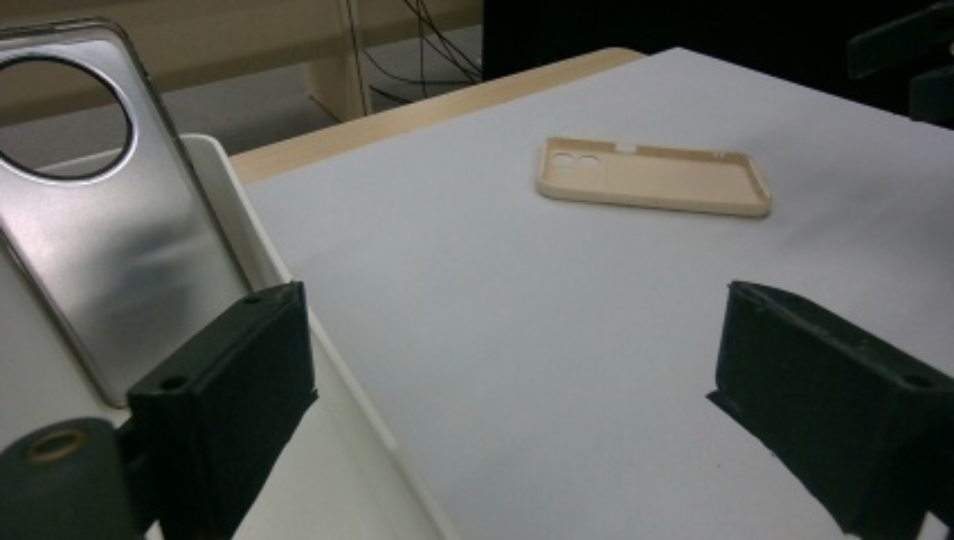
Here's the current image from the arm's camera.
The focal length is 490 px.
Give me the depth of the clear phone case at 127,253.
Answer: 22.8 centimeters
